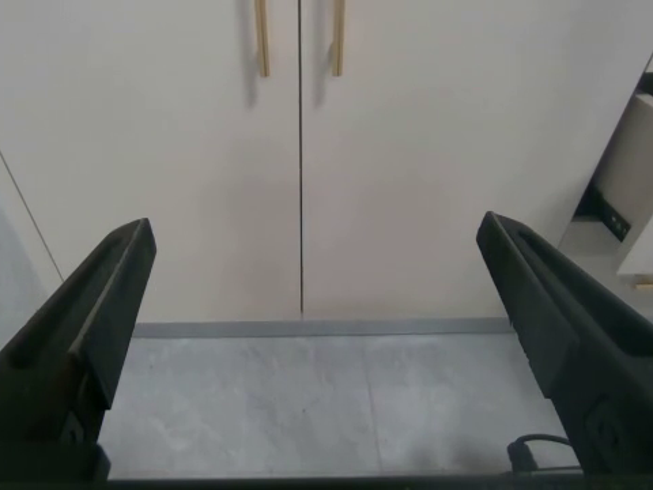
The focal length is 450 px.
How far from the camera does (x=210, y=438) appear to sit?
0.738 metres

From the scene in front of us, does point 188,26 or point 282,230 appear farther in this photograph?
point 282,230

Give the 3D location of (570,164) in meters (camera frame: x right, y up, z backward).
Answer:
(0.338, 0.112, -0.638)

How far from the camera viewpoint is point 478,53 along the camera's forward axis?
52.2cm

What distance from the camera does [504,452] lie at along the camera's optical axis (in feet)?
2.448

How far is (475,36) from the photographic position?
50.8 cm

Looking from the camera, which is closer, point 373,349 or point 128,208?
point 128,208

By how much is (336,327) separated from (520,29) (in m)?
0.597

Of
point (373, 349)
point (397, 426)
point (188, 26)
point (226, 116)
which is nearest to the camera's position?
point (188, 26)

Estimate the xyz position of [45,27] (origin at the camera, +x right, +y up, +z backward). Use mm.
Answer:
(-306, 238, -448)

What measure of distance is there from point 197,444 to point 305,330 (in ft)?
0.978

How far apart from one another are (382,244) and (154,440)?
517 mm

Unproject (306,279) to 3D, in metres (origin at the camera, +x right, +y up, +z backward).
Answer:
(-0.035, -0.059, -0.739)

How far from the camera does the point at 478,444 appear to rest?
2.481 feet

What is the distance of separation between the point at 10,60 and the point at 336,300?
0.580 metres

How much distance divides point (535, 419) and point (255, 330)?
0.540 meters

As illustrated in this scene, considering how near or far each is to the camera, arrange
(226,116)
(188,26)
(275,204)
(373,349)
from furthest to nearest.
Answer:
(373,349)
(275,204)
(226,116)
(188,26)

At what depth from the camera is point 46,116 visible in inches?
20.09

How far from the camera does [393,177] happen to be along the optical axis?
0.622 metres

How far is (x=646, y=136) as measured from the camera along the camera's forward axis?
577 mm

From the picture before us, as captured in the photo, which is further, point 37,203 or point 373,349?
point 373,349

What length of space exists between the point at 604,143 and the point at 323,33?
41.2 centimetres

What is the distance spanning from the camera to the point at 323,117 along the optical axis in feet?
1.813
